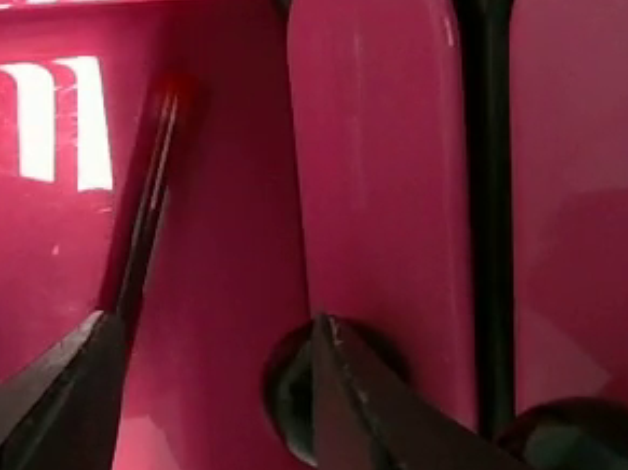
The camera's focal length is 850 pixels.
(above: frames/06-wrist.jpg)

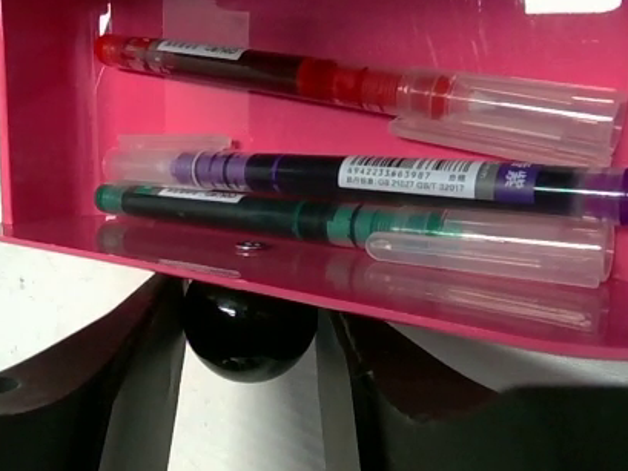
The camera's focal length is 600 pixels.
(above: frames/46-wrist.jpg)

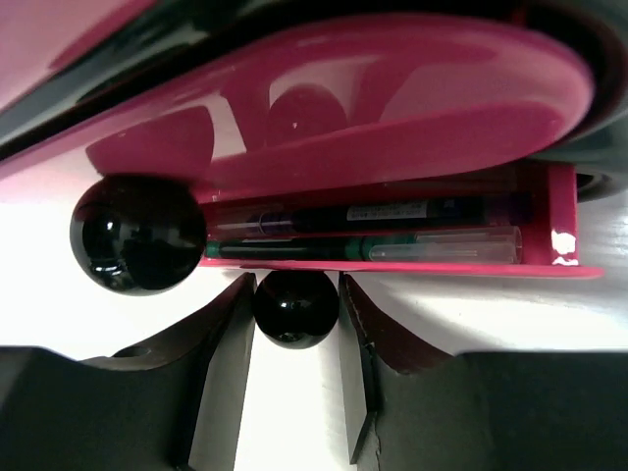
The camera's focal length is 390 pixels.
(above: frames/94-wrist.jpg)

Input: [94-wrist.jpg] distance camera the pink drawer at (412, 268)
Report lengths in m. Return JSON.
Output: {"value_m": 0.10}
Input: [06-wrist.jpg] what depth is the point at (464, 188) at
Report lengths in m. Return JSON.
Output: {"value_m": 0.15}
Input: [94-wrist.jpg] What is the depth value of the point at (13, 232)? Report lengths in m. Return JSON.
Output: {"value_m": 0.48}
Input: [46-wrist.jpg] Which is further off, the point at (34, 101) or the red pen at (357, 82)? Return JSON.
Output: {"value": "point at (34, 101)"}
